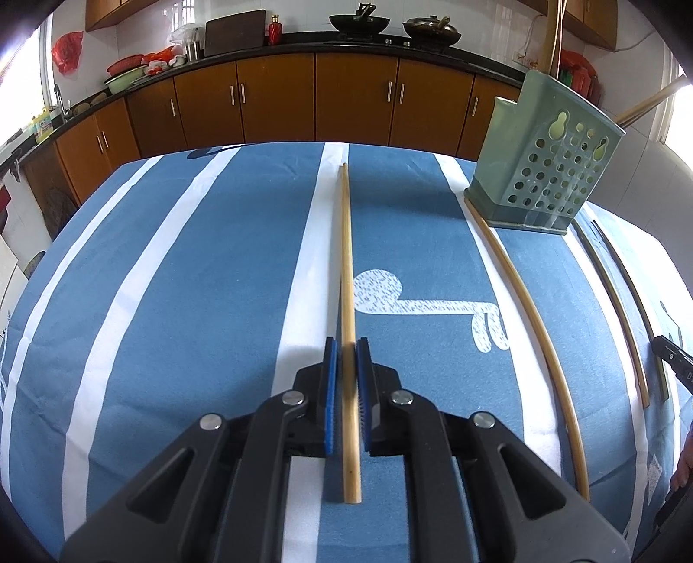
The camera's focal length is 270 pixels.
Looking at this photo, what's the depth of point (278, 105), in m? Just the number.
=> 1.052
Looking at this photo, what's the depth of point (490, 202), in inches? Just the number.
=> 7.8
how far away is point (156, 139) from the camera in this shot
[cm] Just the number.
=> 110.3
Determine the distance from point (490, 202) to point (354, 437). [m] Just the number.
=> 0.205
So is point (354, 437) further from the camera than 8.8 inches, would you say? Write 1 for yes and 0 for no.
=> 0
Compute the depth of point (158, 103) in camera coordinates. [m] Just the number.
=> 0.928
